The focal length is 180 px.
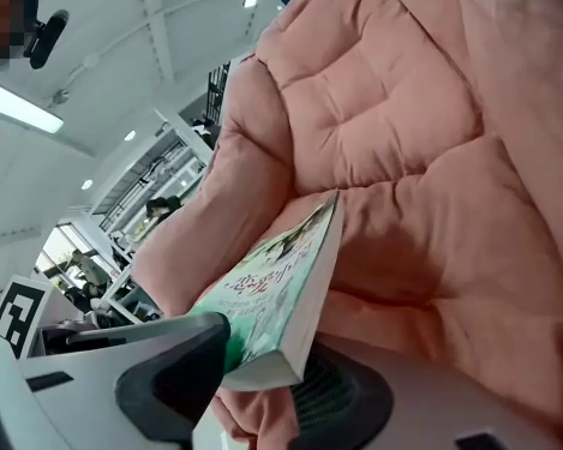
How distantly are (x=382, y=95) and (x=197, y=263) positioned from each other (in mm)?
424

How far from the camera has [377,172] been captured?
0.285 meters

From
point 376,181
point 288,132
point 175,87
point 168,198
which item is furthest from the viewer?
point 175,87

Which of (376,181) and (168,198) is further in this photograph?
(168,198)

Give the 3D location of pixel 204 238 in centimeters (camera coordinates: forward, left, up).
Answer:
(28.4, 12.8, -2.1)

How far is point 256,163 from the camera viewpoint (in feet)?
1.232

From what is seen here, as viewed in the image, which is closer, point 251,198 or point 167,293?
point 167,293

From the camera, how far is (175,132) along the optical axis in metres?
2.497

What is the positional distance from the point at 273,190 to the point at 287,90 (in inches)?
10.40

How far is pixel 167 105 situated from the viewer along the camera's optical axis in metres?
2.512

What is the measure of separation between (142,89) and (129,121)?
618mm

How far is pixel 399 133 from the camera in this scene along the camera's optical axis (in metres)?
0.244

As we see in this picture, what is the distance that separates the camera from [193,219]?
29.2 centimetres

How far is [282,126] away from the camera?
410 millimetres

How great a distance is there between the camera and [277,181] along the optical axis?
1.252ft

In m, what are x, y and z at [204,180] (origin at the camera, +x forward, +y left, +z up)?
(0.386, 0.173, 0.105)

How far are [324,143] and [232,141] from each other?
213 millimetres

